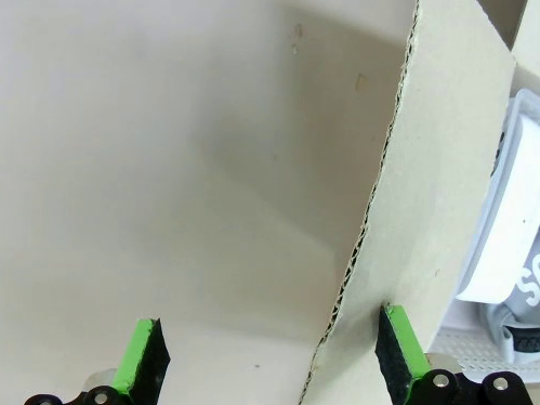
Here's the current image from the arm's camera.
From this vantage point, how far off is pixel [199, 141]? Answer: It's 27.1 centimeters away.
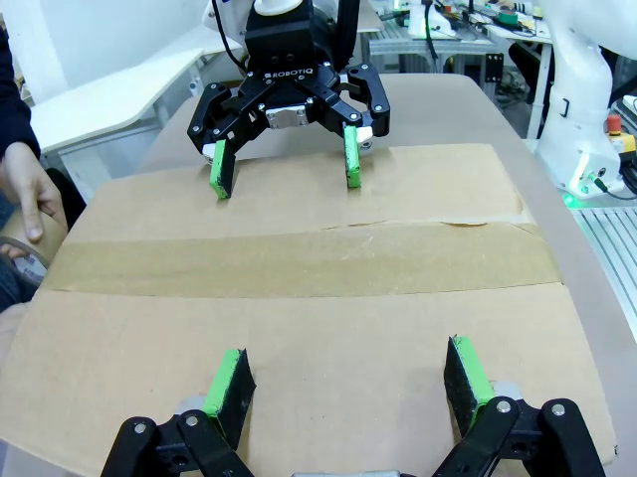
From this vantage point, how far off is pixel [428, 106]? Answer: It's 53.9 centimeters away.
